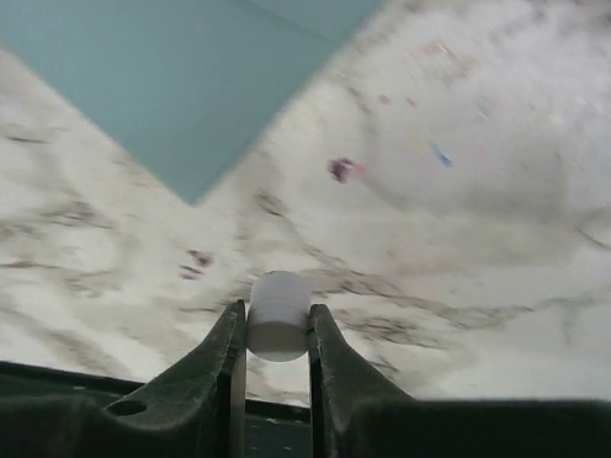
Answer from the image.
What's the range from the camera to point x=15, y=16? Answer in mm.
178 millimetres.
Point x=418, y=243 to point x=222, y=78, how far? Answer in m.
0.096 metres.
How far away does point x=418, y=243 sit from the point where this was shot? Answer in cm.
19.2 centimetres.
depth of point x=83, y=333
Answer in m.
0.264 metres.
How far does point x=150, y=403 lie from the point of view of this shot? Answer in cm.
7.5 centimetres.
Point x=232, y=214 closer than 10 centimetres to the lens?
No.
